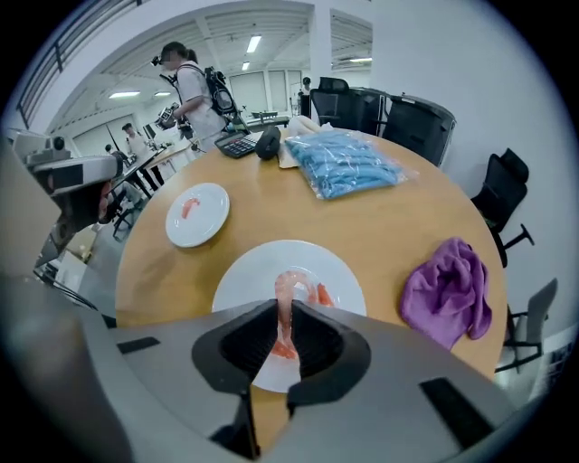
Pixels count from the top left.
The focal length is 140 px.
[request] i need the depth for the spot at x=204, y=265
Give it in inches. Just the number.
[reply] 6.5
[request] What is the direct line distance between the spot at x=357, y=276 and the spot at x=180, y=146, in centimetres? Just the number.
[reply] 311.9
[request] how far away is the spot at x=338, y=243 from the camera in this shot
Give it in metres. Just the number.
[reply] 0.170
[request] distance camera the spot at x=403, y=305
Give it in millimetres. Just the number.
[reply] 111
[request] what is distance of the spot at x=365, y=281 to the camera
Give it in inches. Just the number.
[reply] 5.4
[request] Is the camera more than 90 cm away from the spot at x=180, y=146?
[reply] yes
